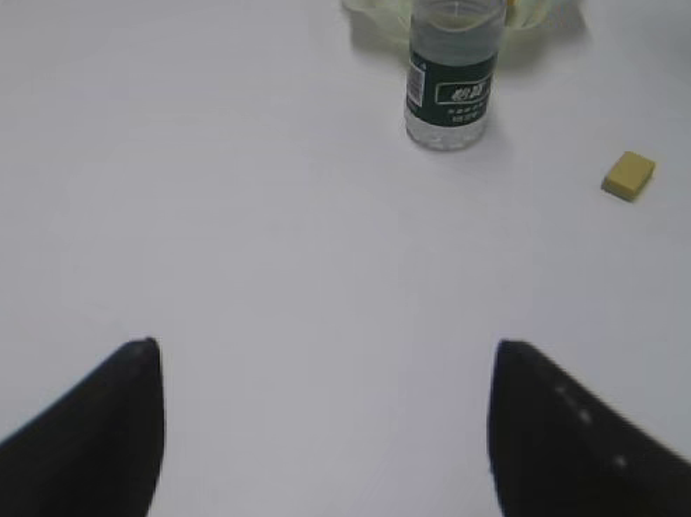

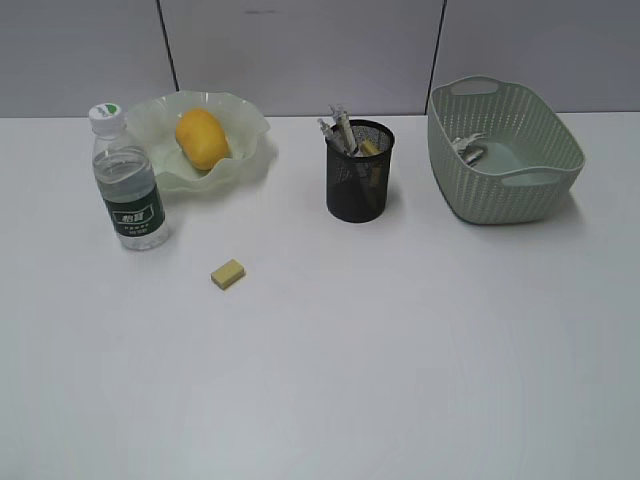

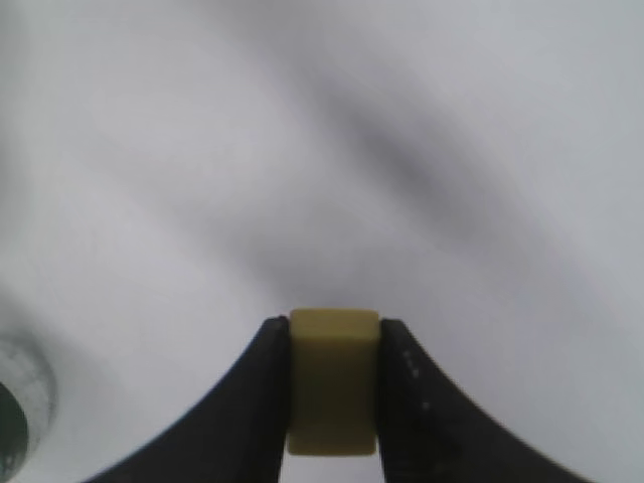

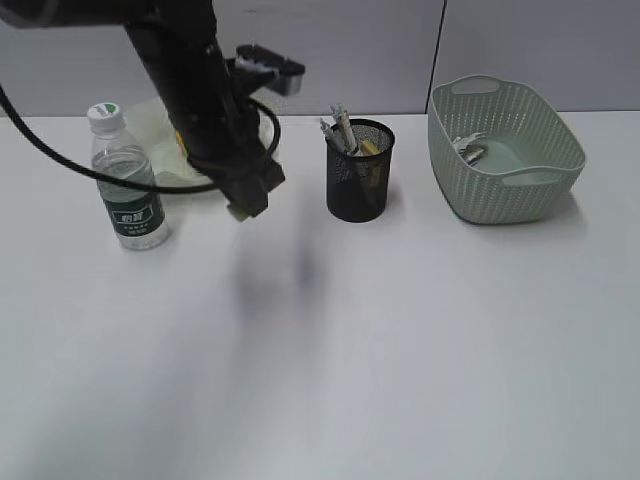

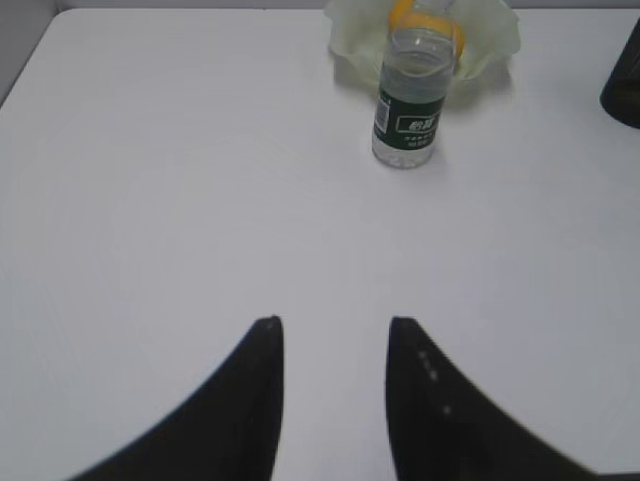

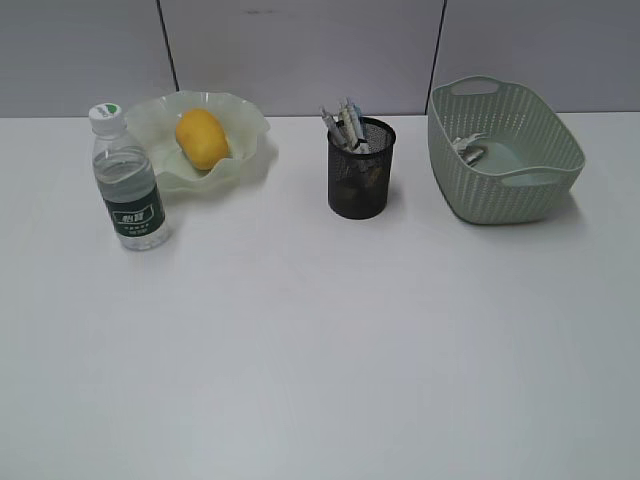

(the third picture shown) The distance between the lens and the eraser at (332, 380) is 11 cm.
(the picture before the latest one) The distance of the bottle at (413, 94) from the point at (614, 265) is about 21 cm.
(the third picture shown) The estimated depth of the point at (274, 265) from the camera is 21 cm.
